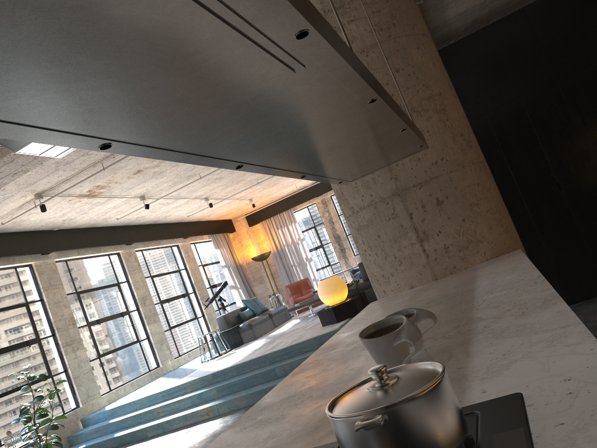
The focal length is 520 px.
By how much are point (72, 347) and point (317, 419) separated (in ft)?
28.3

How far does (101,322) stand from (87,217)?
1995mm

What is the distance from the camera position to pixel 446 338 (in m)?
1.56

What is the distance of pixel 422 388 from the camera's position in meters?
0.76

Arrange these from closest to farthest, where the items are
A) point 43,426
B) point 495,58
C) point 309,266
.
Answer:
point 495,58, point 43,426, point 309,266

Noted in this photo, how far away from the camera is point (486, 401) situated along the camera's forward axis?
0.93m

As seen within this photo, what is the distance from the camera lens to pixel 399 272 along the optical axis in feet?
11.1

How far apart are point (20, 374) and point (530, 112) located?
730cm

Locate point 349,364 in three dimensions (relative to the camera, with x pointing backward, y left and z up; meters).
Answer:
(-1.75, -0.17, -0.48)

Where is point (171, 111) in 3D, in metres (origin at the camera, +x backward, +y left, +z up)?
(-1.05, 0.26, 0.23)

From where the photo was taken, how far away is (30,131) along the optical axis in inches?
36.2

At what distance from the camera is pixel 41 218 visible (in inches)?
325

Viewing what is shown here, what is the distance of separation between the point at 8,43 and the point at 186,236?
41.2 ft

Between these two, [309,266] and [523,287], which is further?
[309,266]

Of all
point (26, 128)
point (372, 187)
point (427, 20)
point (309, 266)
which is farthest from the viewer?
point (309, 266)

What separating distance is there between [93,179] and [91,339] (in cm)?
344

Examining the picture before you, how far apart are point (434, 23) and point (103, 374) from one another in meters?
7.89

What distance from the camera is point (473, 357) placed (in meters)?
1.26

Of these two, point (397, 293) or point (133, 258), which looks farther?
point (133, 258)

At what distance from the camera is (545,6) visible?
17.3 feet

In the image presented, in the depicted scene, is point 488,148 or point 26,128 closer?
point 26,128

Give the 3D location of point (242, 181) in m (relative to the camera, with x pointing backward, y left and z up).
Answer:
(-11.18, 1.22, 0.93)

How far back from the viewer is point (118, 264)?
1073cm
